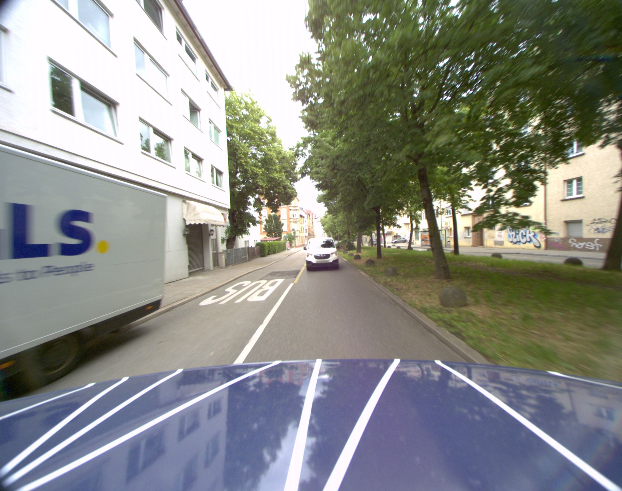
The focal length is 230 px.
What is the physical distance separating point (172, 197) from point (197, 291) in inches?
180

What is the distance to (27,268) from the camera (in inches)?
104

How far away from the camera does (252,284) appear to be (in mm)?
10289

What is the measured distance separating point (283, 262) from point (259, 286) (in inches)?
426

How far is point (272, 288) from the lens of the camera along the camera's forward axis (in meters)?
9.01

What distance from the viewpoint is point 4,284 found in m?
2.45

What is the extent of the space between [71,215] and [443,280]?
7791mm

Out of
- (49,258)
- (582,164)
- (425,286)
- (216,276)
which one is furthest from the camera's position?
(582,164)

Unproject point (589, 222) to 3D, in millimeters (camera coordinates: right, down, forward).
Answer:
(19074, -1584, 15215)

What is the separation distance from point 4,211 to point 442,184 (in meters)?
14.8

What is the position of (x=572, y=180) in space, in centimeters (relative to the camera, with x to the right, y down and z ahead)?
(1919, -478, 1629)

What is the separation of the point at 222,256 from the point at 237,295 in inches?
316

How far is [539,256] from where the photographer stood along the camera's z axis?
16060 millimetres

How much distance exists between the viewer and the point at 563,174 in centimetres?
1670

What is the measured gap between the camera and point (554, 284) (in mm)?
5827

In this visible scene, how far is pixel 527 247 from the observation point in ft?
65.8

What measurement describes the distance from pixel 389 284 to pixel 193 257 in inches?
442

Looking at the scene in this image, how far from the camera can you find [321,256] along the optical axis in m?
12.1

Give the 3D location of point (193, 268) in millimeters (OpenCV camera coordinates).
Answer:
(-6366, 1220, 12760)

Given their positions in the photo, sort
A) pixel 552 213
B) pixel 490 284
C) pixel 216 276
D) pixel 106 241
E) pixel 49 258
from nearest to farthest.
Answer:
pixel 49 258
pixel 106 241
pixel 490 284
pixel 216 276
pixel 552 213

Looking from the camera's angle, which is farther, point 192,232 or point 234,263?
point 234,263

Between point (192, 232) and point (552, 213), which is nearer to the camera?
point (192, 232)

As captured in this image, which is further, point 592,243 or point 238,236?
point 238,236
